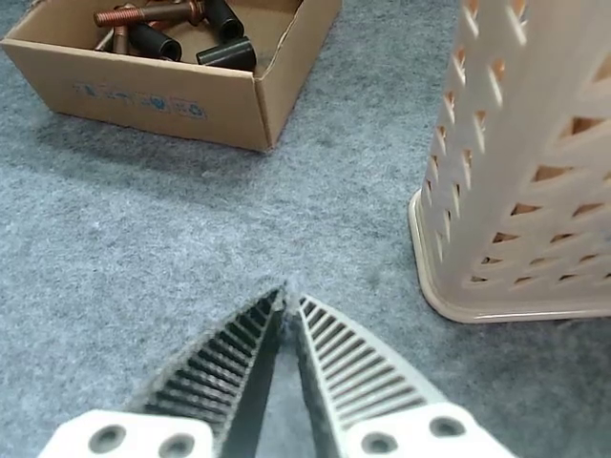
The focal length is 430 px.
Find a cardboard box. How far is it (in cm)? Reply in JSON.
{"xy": [173, 94], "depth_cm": 22.1}
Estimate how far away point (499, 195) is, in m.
0.116
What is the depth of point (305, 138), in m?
0.245
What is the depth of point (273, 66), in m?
0.208
